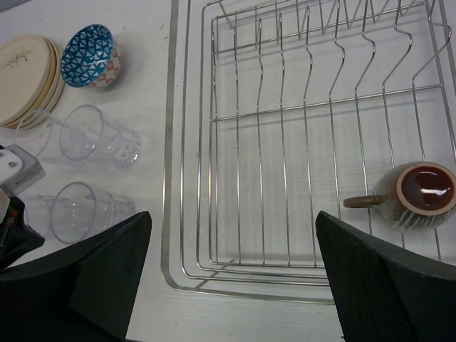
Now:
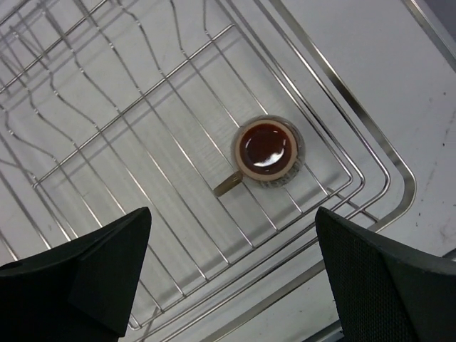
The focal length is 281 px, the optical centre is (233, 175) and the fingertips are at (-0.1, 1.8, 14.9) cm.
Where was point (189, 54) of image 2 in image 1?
[387, 90]
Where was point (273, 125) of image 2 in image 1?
[446, 173]
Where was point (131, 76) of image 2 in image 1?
[334, 83]
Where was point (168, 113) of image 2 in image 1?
[337, 125]
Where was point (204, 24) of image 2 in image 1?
[416, 74]
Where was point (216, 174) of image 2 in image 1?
[346, 192]
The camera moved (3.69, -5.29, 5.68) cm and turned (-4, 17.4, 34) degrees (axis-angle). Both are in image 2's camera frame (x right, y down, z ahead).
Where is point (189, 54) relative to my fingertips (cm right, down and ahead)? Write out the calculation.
Match in image 1: (387, 90)
Lens distortion: small
Without the rotation = (387, 90) rotated by (4, -17.4, -34) degrees = (224, 32)
Disparity in x = 224 − 189 = 35 px
Pixels from centre = 224 − 233 = -9 px
Depth = (focal length × move right − pixels from centre × move ahead) ÷ disparity = (281 × 3.69 − (-9) × 5.68) ÷ 35 = (1036.89 − (-51.12)) ÷ 35 = 1088.01 ÷ 35 = 31.1 cm
Right of the camera = (x − centre x) × depth ÷ focal length = (189 − 233) × 31.1 ÷ 281 = -4.9 cm
Down from the camera = (y − centre y) × depth ÷ focal length = (54 − 175) × 31.1 ÷ 281 = -13.4 cm
From the fingertips = (right, down, depth) − fingertips = (-4.9, -13.4, 31.1) − (-0.1, 1.8, 14.9) = (-4.8, -15.2, 16.2) cm
Between the fingers? no
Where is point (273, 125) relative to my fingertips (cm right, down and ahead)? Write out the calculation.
Match in image 1: (446, 173)
Lens distortion: small
Without the rotation = (446, 173) rotated by (4, -17.4, -34) degrees = (304, 75)
Disparity in y = 75 − 125 = -50 px
Pixels from centre = 75 − 175 = -100 px
Depth = (focal length × move down − pixels from centre × move ahead) ÷ disparity = (281 × (-5.29) − (-100) × 5.68) ÷ (-50) = (-1486.49 − (-568)) ÷ (-50) = -918.49 ÷ (-50) = 18.4 cm
Right of the camera = (x − centre x) × depth ÷ focal length = (273 − 233) × 18.4 ÷ 281 = 2.6 cm
Down from the camera = (y − centre y) × depth ÷ focal length = (125 − 175) × 18.4 ÷ 281 = -3.3 cm
From the fingertips = (right, down, depth) − fingertips = (2.6, -3.3, 18.4) − (-0.1, 1.8, 14.9) = (2.7, -5.1, 3.5) cm
Between the fingers? no
